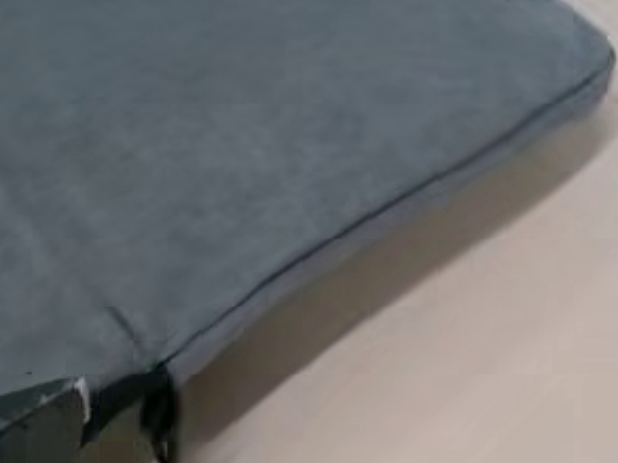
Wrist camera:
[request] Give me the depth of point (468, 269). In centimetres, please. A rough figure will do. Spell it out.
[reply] twenty-four centimetres
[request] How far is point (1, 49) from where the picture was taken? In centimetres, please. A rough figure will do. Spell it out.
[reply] twenty-three centimetres
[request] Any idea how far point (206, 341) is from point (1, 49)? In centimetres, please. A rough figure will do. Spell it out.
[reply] eleven centimetres
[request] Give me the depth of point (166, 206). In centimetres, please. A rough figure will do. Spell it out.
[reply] twenty-one centimetres
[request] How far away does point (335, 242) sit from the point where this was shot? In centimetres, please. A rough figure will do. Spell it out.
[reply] twenty-one centimetres
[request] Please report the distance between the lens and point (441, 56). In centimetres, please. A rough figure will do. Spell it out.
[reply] twenty-seven centimetres
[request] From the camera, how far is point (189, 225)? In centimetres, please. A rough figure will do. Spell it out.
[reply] twenty centimetres
